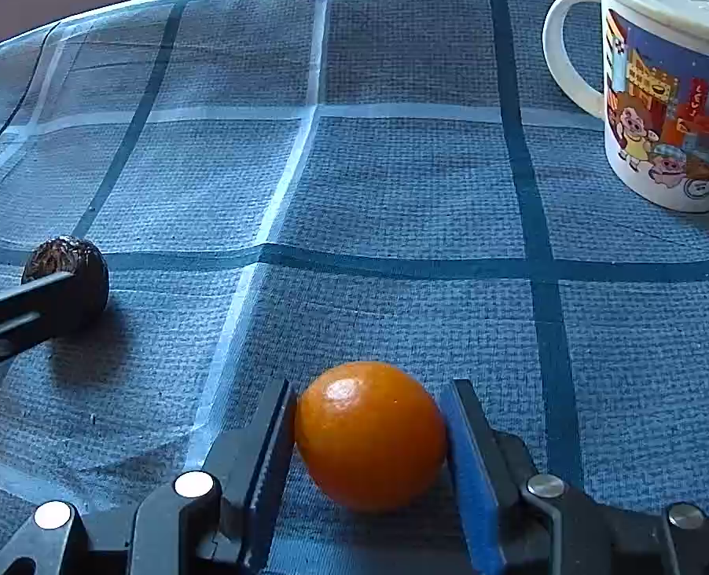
1. Does the lidded cartoon mug seen at (685,80) lie farther from the camera than the spot at (519,97)?
No
2. Out of the blue checked tablecloth seen at (406,214) and the spot at (515,130), which is closer in?
The blue checked tablecloth seen at (406,214)
3. am i right that the spot at (357,426) is further from camera than the spot at (512,381)
No
4. Figure out whether the spot at (596,313) or the orange seen at (370,435) is nearer the camera.
The orange seen at (370,435)
5. In three-dimensional space, how far apart are the lidded cartoon mug seen at (685,80) and the orange seen at (370,435)? A rough figure will do. Spell it out.
Sixteen centimetres
6. please estimate depth for the spot at (270,469)
A rough figure will do. Spell it out.
Nine centimetres
7. Give the 3D distance separating the blue checked tablecloth seen at (406,214) and the spot at (270,469). A rough figure will do. Spell it out.
Thirteen centimetres
